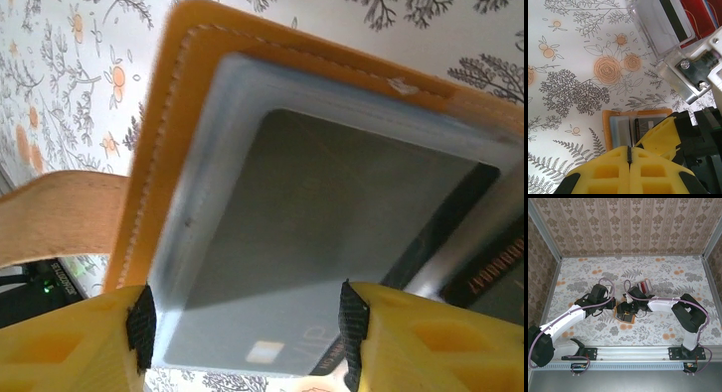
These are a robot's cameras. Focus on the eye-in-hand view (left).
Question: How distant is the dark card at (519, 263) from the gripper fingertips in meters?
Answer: approx. 0.060 metres

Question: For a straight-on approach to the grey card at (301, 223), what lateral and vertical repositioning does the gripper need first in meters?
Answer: right: 0.011 metres, then up: 0.023 metres

